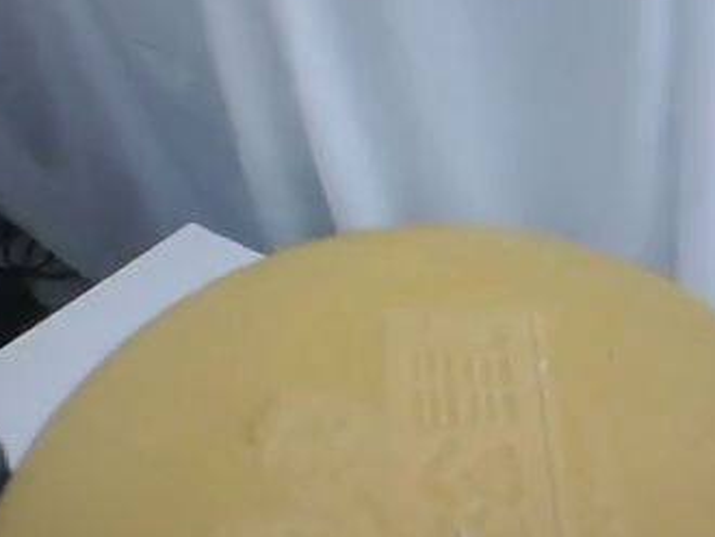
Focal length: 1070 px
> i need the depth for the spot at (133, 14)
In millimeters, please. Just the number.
1212
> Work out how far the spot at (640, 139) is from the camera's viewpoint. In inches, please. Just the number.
27.6
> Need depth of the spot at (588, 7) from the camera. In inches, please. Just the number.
26.9
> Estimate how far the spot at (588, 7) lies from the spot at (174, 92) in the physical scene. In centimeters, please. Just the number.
67.2
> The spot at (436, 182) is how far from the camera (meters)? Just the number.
0.875
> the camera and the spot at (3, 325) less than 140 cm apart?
no
